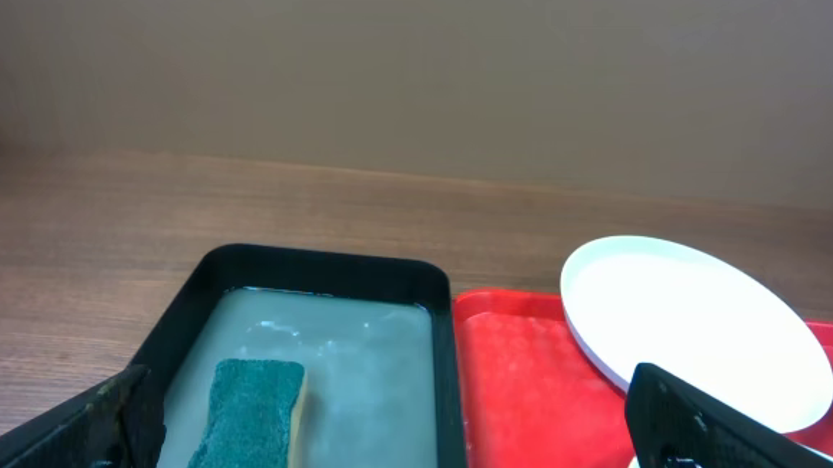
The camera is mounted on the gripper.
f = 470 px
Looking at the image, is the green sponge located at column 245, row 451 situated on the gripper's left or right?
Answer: left
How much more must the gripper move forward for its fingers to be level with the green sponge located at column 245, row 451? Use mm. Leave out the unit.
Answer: 89
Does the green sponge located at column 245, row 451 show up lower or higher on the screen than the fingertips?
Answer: lower
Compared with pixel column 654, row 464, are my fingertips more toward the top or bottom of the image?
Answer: top
